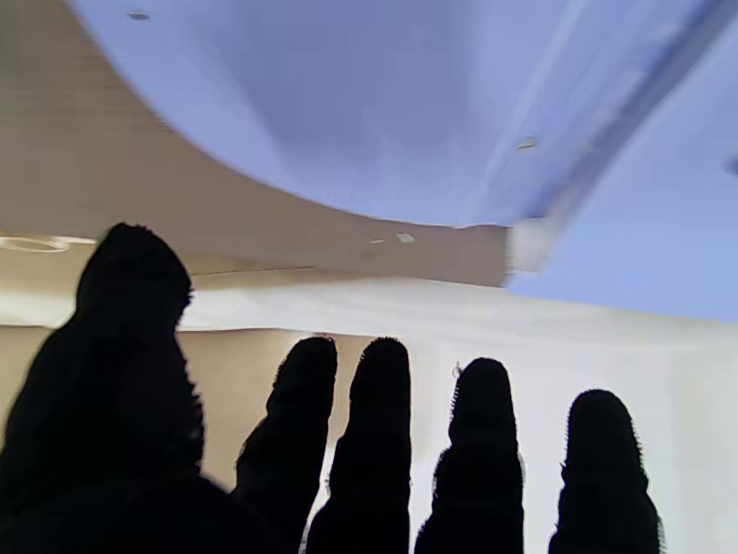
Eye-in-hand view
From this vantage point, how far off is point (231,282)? 58.4 cm, roughly.
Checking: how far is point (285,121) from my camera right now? 22.8 cm.
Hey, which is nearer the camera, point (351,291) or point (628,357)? Point (628,357), I think.
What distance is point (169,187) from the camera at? I'd say 39.4 cm.
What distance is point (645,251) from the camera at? Roughly 26.0 cm.
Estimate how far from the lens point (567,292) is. Approximately 30.4 cm.
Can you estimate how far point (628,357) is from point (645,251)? Just about 19.8 cm.
